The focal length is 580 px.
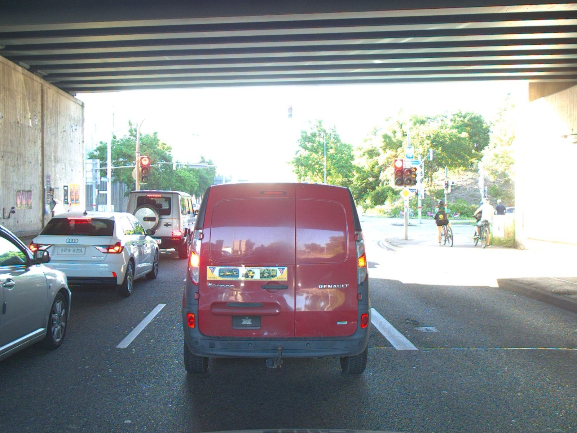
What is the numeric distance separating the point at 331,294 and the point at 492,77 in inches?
601

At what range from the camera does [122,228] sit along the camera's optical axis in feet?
33.6

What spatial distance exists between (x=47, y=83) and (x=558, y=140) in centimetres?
1496

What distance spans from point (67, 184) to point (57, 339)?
12970mm

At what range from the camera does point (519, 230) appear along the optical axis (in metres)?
20.0

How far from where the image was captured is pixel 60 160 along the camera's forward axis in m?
17.5

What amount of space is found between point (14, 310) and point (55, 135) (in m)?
13.3

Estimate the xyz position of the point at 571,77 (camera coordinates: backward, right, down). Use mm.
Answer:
(-17890, 8625, -4027)

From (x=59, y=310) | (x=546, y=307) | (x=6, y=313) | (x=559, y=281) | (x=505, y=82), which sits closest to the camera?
(x=6, y=313)

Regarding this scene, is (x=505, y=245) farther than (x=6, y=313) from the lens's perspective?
Yes

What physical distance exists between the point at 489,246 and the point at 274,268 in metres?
16.8

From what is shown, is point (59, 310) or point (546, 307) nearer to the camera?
point (59, 310)

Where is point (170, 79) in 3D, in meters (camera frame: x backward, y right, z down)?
(-18.29, -3.72, -4.11)

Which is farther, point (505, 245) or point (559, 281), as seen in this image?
point (505, 245)

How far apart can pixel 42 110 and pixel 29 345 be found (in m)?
12.3

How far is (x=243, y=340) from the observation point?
5.03 meters

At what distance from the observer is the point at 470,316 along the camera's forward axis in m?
8.69

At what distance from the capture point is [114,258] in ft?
31.9

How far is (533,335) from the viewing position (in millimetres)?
7340

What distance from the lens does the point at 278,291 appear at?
507cm

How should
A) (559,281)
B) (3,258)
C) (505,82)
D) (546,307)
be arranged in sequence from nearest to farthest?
(3,258)
(546,307)
(559,281)
(505,82)

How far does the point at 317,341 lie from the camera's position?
503cm

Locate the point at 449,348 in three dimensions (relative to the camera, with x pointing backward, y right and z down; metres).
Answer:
(-6.68, 1.83, 1.43)
